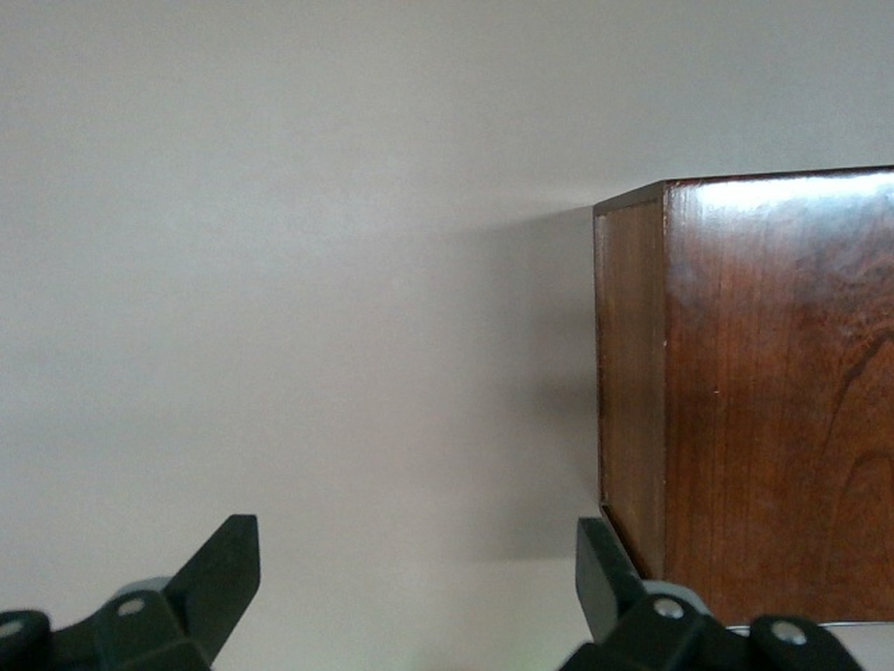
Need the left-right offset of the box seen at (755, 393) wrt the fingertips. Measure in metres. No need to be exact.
0.23 metres right
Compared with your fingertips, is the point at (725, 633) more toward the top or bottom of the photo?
bottom
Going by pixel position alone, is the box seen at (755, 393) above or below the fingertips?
above
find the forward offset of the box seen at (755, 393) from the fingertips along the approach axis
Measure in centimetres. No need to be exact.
23 centimetres
